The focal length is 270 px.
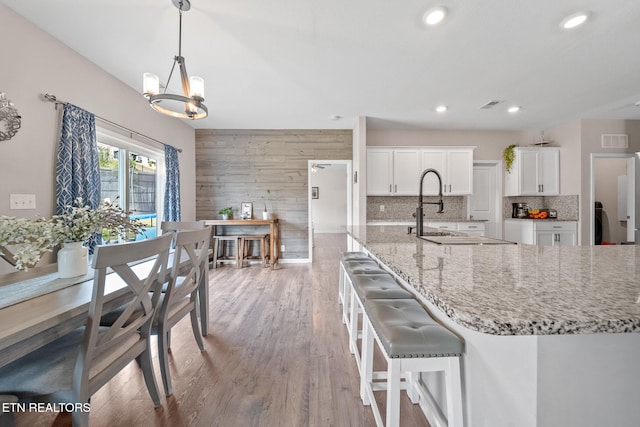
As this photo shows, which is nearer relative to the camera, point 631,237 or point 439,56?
point 439,56

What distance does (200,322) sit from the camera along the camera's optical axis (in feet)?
8.01

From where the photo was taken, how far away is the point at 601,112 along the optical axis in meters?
4.05

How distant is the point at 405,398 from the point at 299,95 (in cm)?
338

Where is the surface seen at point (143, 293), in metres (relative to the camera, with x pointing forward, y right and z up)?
(1.29, -0.85, -0.38)

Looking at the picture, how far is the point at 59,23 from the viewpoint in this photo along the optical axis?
219 centimetres

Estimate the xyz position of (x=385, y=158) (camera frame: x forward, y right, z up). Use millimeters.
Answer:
(4820, 1179, 990)

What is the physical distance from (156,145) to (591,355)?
4675 mm

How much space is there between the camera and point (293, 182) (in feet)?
17.3

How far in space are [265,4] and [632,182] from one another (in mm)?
5776

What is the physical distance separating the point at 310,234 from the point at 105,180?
3.23 metres

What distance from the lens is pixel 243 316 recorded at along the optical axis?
9.06 ft

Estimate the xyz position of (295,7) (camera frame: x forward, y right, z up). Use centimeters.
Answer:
(197, -18, 151)

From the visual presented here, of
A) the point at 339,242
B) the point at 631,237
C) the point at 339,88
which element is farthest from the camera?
the point at 339,242

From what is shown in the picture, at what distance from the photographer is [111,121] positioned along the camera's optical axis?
10.0ft

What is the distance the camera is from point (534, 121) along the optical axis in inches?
177

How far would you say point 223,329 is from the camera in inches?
97.3

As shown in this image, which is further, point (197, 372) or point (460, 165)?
point (460, 165)

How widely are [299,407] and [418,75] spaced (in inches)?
128

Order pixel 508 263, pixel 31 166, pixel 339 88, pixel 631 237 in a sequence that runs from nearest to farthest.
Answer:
pixel 508 263, pixel 31 166, pixel 339 88, pixel 631 237

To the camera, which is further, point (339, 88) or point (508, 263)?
point (339, 88)

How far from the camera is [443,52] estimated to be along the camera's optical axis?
8.33 ft

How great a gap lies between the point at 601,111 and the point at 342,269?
4641 millimetres
